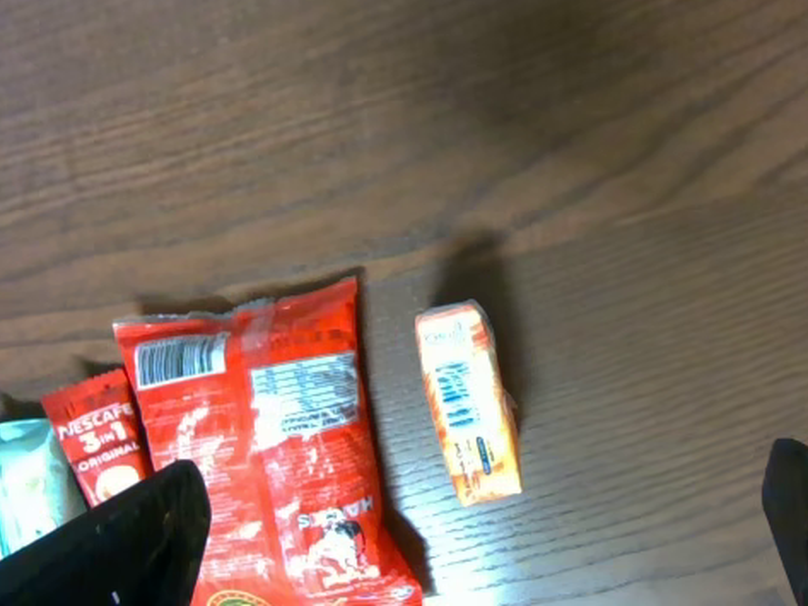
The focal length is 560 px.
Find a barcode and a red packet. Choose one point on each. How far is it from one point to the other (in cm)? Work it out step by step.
Barcode: pixel (175, 359), depth: about 23.7 cm
Red packet: pixel (91, 410), depth: about 24.9 cm
Difference in the image plane: about 5.1 cm
Depth difference = 24.9 - 23.7 = 1.2 cm
Distance = sqrt(difference in the image plane^2 + depth difference^2) = sqrt(5.1^2 + 1.2^2) = 5.2 cm
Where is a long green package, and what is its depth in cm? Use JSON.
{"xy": [35, 495], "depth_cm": 24.1}
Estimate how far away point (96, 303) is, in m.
0.265
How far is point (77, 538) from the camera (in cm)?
6.8
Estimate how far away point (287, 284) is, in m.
0.261
